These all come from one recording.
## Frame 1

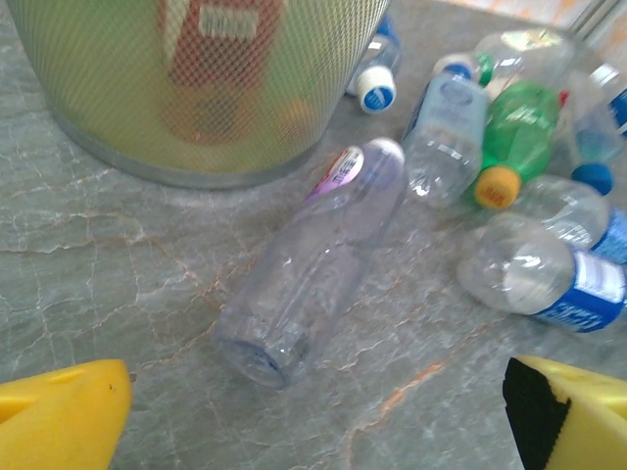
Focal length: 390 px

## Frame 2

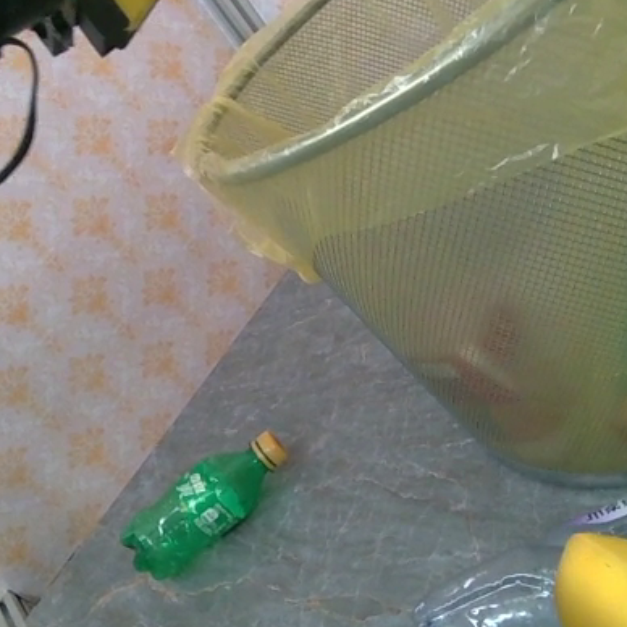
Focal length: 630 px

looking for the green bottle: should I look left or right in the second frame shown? Left
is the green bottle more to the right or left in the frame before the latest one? Right
